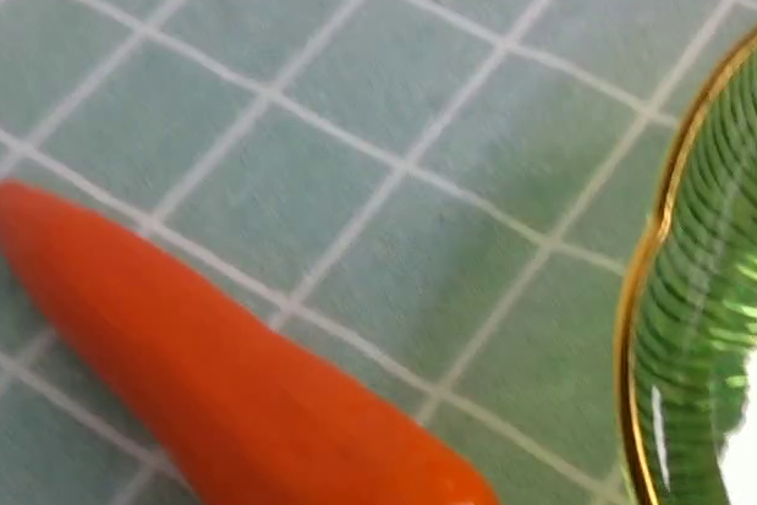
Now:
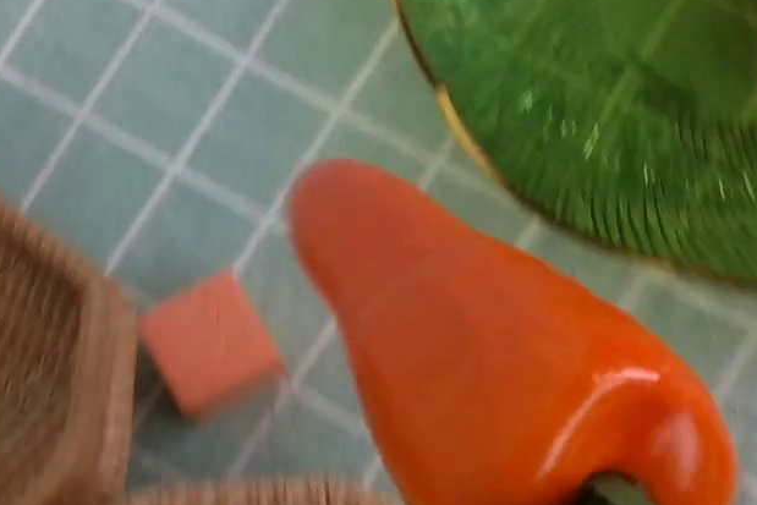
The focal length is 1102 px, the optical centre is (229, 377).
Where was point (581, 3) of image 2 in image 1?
out of view
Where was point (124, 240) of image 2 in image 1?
out of view
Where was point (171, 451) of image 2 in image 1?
out of view
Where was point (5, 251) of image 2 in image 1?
out of view
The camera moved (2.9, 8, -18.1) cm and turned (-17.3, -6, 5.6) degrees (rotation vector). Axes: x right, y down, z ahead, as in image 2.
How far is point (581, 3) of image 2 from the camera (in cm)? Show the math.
Match in image 1: out of view, so can't triangulate
Depth ≈ 36.7 cm
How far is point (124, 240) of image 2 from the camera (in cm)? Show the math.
Match in image 1: out of view, so can't triangulate
Depth ≈ 39.7 cm
